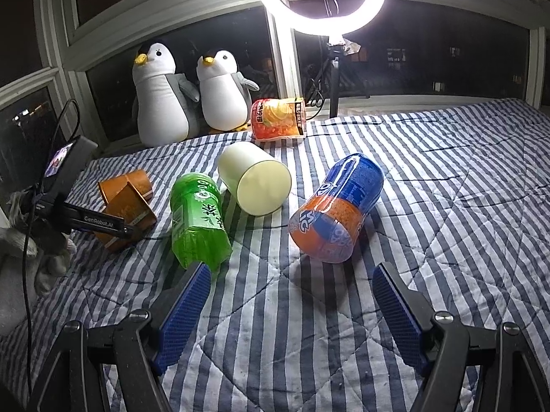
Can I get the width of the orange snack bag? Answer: 10 centimeters
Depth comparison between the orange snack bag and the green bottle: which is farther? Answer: the orange snack bag
